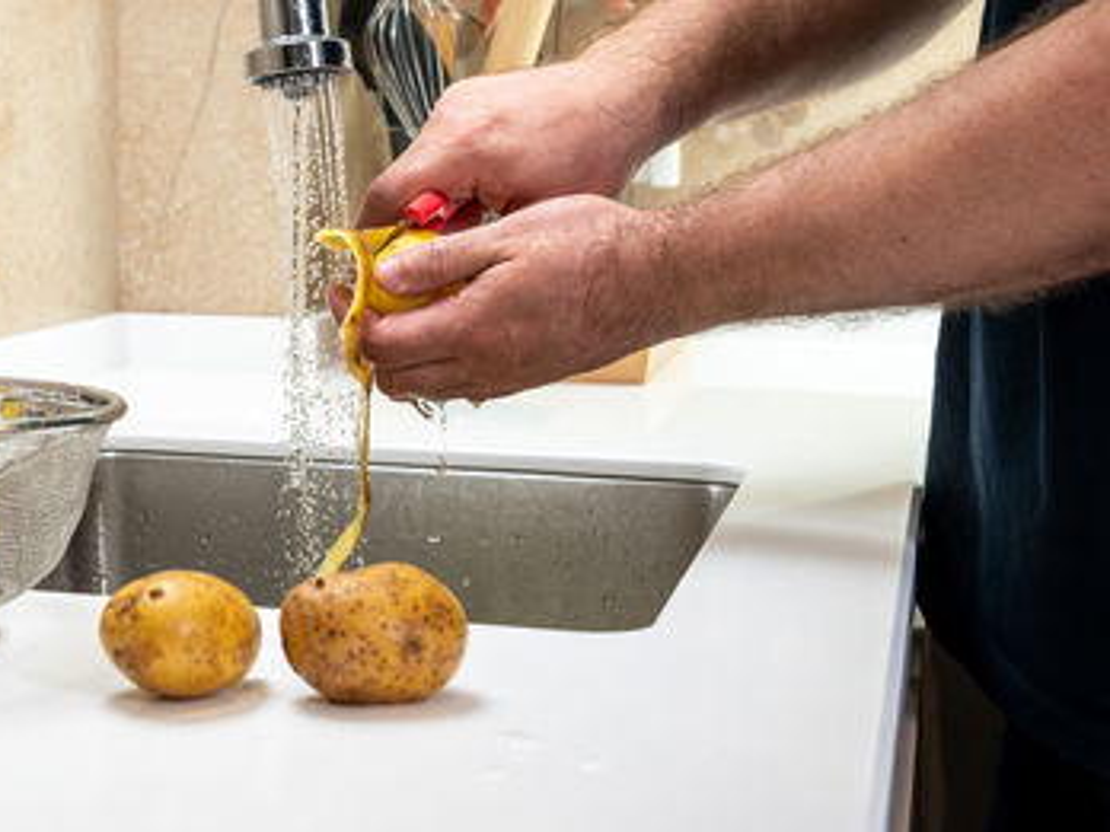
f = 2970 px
The potato @ (374, 635) is approximately 0.07 metres in width.
Comparing how far the potato @ (374, 635) and the stainless steel sink @ (413, 524) are from the camera, the farther is the stainless steel sink.
